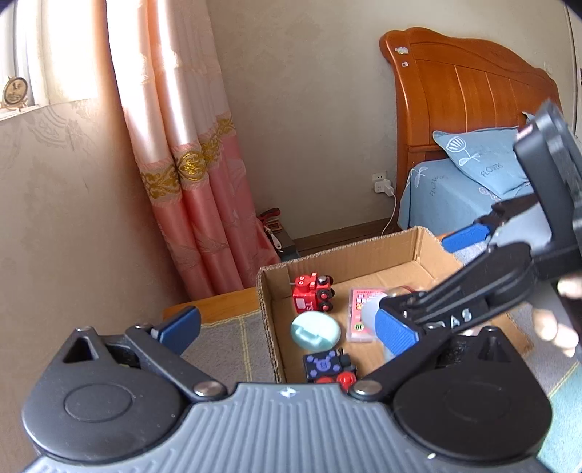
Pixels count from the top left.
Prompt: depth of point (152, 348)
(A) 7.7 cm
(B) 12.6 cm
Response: A

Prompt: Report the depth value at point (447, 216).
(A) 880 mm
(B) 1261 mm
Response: A

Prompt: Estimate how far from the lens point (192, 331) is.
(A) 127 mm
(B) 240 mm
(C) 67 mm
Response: A

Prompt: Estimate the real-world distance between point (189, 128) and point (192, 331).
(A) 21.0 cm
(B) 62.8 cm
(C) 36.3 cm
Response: C

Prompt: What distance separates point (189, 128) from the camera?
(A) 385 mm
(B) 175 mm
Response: A

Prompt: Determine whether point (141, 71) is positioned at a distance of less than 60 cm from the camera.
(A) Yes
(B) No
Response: A

